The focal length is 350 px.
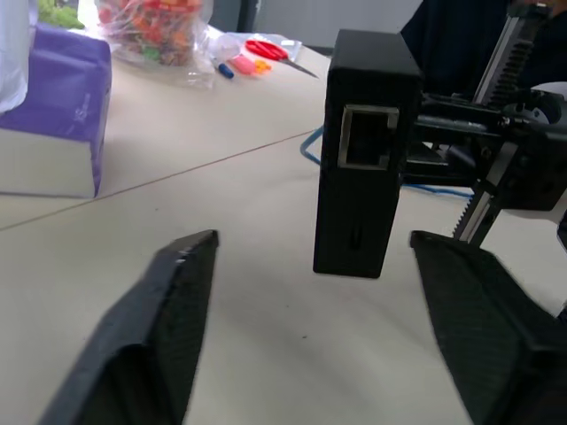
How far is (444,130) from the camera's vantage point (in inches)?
5.38

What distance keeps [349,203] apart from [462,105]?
72mm

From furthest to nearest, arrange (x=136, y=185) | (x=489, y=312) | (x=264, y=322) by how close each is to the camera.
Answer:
1. (x=136, y=185)
2. (x=264, y=322)
3. (x=489, y=312)

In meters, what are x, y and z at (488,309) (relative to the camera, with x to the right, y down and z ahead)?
(0.039, 0.018, 0.066)

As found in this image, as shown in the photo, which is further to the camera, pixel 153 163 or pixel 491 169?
pixel 153 163

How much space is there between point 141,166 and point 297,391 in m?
0.200

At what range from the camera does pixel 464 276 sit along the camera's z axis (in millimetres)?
73

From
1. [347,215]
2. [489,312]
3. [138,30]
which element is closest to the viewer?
[489,312]

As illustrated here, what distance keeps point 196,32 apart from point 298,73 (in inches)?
8.16

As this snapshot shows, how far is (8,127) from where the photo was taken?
0.549ft

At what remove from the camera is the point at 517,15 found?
0.147 meters

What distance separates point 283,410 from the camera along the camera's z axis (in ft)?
0.499

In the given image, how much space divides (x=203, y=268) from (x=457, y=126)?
11.6 centimetres

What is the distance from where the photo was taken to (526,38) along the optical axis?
152 mm

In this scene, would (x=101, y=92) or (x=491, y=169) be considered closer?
(x=491, y=169)

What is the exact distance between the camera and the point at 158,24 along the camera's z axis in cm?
39.2

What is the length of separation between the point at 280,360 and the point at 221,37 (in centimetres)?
44.0

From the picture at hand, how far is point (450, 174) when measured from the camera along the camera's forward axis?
0.151 meters

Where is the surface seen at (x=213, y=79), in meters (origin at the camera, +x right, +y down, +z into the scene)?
(-0.093, -0.177, 0.453)

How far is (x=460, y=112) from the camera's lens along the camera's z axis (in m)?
0.140

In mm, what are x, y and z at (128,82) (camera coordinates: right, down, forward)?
(-168, -143, 375)

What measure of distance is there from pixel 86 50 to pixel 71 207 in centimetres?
10.6

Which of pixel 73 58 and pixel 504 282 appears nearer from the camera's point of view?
pixel 504 282
